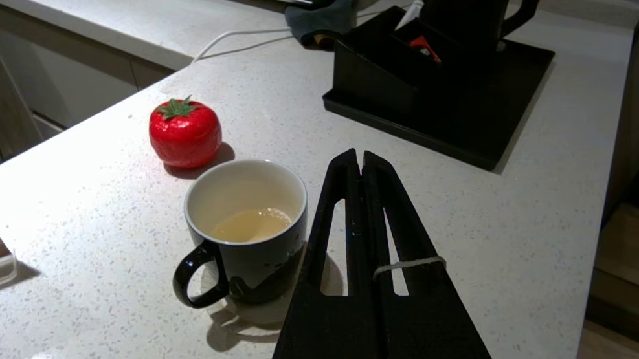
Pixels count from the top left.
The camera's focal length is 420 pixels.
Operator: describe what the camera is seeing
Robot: A black gripper is over a pale counter with a mug of light-coloured liquid, a red tomato-like object and a black tray holding some items at the back.
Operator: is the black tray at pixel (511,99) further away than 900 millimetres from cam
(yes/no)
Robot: no
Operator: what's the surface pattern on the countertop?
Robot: It's pale with small speckles all over.
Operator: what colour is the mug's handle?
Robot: The mug's handle is black.
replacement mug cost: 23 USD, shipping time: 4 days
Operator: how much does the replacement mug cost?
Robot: The replacement mug costs 23 USD.
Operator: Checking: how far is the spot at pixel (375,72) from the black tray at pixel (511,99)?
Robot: approx. 224 millimetres
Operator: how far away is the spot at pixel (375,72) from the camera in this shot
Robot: approx. 518 millimetres
